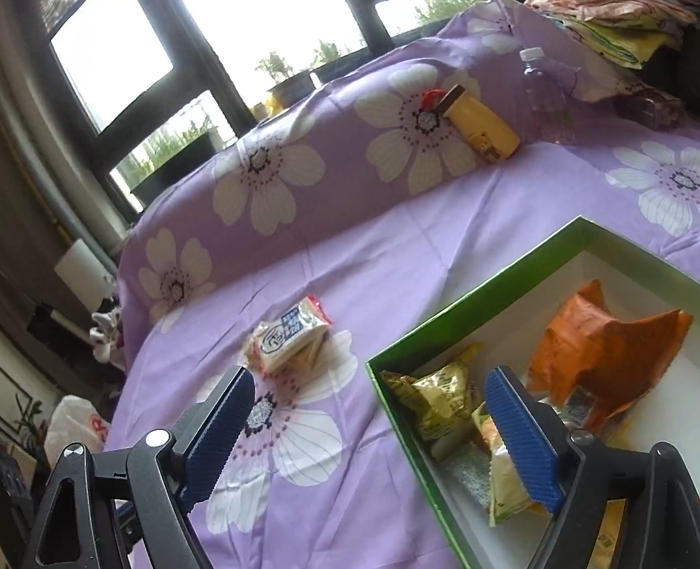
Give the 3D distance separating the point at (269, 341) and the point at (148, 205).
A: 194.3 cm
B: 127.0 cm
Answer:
B
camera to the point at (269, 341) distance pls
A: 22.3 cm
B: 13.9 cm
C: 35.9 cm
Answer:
C
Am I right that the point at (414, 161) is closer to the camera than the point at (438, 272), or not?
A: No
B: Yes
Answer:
A
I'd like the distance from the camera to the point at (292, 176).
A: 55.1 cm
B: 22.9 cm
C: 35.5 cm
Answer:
A
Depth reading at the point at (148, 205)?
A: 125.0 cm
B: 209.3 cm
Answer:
A
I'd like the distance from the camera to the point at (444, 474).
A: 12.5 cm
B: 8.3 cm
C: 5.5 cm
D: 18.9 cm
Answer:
D
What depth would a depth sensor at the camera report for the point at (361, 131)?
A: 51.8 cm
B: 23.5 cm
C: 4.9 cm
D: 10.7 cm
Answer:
A
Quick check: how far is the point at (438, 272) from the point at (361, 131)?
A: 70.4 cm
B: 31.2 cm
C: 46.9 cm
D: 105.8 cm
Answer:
B
